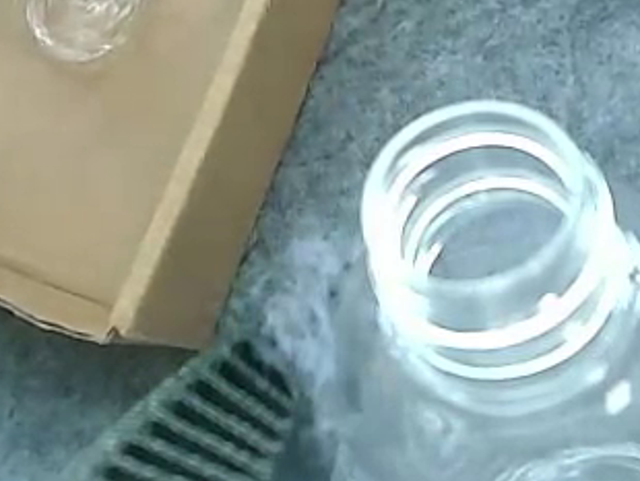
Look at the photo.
<question>What is the distance between the camera and the cardboard box at 283,44?</question>
<answer>Around 209 mm.</answer>
<question>Camera-to-point at 160,104 range?</question>
<answer>Around 244 mm.</answer>
<question>Looking at this photo, is the point at 209,172 farther from the camera than the point at 215,13?</question>
<answer>Nope.</answer>
<question>Please estimate how far the point at 160,104 lies from the cardboard box at 283,44.</question>
<answer>Around 49 mm.</answer>
<question>Would you say the point at 54,358 is behind the point at 188,184, depth-wise, from the camera's view?</question>
<answer>Yep.</answer>
<question>Tell me how far into the scene the point at 1,250 sits, measured from the camera.</question>
<answer>Around 249 mm.</answer>
<question>The point at 310,217 — depth?</question>
<answer>Around 227 mm.</answer>
